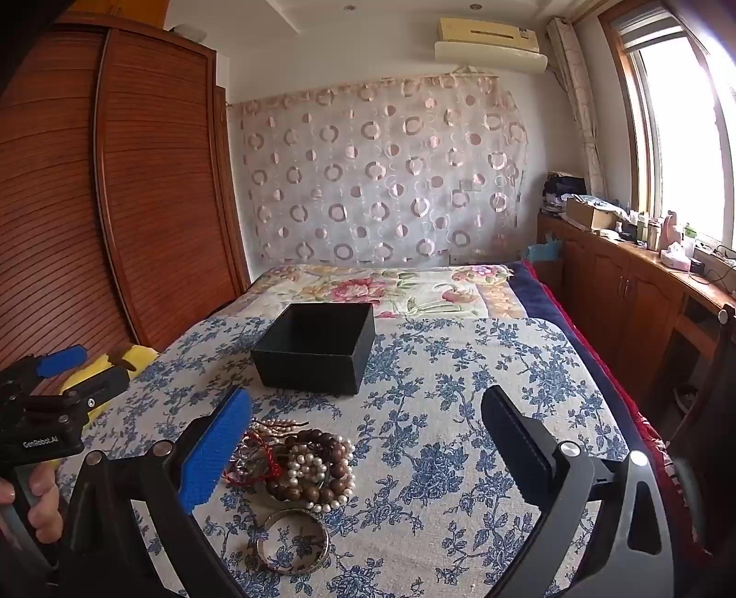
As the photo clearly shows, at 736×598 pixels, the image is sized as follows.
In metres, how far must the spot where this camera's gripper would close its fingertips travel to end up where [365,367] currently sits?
0.225

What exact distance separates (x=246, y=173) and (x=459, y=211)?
1.788 meters

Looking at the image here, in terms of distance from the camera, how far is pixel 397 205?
2.065 m

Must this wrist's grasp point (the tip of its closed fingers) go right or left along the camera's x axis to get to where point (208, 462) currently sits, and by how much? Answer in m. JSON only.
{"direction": "left", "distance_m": 0.050}

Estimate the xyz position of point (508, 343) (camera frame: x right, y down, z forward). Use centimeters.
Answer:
(20.3, 4.8, 36.9)

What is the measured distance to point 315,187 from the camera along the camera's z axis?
6.787ft

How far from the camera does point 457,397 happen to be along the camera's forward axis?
0.295m

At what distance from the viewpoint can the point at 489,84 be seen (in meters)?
1.485

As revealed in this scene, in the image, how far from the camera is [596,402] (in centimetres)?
23.7

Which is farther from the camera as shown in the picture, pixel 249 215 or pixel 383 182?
pixel 249 215

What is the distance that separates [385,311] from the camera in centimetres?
112.4

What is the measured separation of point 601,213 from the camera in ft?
3.803

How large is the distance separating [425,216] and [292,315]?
1.890 meters

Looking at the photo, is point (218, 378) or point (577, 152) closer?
point (218, 378)

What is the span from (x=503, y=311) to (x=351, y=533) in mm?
1028

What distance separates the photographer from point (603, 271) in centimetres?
113.5

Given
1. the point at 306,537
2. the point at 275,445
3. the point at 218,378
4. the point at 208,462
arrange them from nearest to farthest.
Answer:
the point at 208,462
the point at 306,537
the point at 275,445
the point at 218,378

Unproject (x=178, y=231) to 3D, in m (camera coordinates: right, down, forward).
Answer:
(-0.805, -0.336, 0.983)

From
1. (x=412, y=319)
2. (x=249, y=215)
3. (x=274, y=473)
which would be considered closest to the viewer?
(x=274, y=473)

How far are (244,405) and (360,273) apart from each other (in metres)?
1.432

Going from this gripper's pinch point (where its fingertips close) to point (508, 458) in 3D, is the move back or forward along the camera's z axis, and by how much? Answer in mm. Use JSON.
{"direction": "back", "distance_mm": 54}

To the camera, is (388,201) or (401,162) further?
(388,201)

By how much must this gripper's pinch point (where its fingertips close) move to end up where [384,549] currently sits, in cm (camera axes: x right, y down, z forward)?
(1.2, 14.1, 2.6)

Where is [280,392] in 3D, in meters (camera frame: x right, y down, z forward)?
(-0.107, 0.102, 0.330)

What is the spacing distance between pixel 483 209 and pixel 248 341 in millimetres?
2030

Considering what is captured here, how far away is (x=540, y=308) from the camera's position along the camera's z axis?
100.2cm

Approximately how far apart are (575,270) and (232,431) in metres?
1.943
